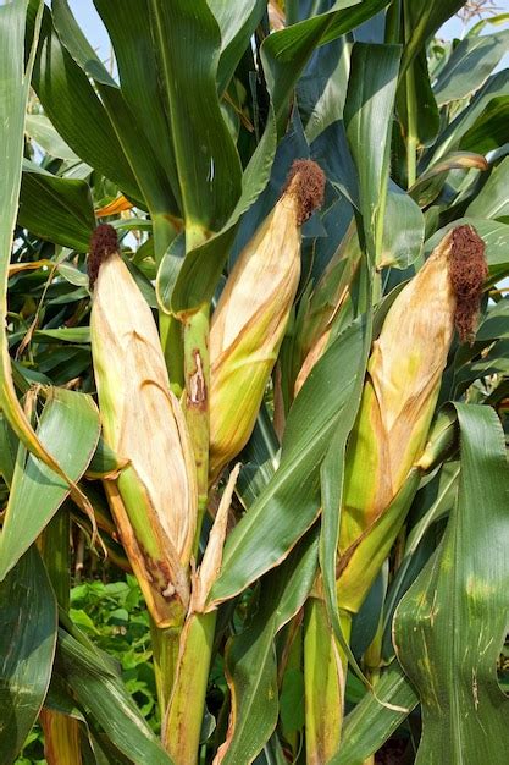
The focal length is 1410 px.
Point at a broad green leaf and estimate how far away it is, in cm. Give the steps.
Location: (294, 468)
Edge pixels: (221, 600), (360, 324)
Apparent size = √((360 - 221)² + (600 - 324)²) = 309 px
Real size ≈ 20.7 cm
Distance from the camera = focal length × real size / apparent size = 1410 × 20.7 / 309 = 94.5 cm
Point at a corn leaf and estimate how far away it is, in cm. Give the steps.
Location: (263, 655)
Edge pixels: (231, 763), (311, 530)
Apparent size = √((311 - 231)² + (763 - 530)²) = 246 px
Real size ≈ 16.5 cm
Distance from the camera = focal length × real size / apparent size = 1410 × 16.5 / 246 = 94.6 cm
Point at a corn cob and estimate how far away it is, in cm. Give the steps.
Location: (140, 434)
Edge pixels: (104, 225), (173, 617)
Apparent size = √((173 - 104)² + (617 - 225)²) = 398 px
Real size ≈ 26.0 cm
Distance from the camera = focal length × real size / apparent size = 1410 × 26.0 / 398 = 92.1 cm
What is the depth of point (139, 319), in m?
0.940
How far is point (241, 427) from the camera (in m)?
0.957
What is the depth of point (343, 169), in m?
1.048
